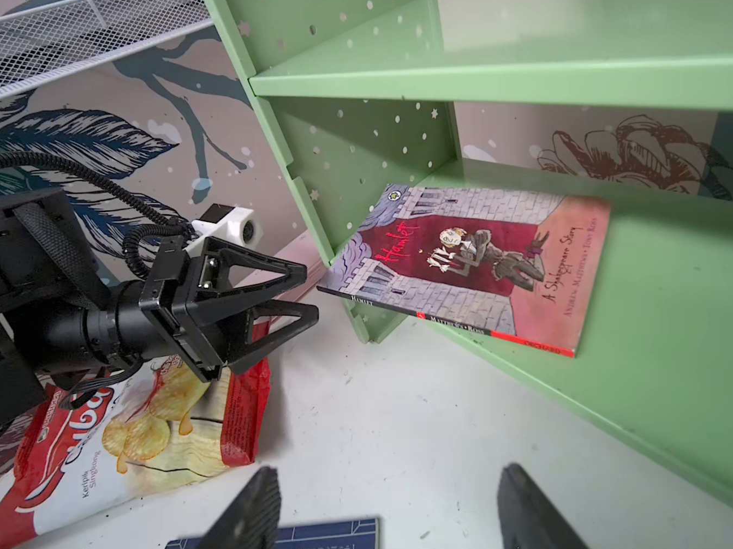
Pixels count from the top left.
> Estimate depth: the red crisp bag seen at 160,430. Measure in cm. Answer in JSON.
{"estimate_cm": 34.2}
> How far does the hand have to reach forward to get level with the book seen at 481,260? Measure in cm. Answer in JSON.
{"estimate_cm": 18.4}
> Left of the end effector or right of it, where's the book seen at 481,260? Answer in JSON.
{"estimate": "right"}
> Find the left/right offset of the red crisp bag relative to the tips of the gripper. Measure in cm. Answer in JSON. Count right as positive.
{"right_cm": -21.5}
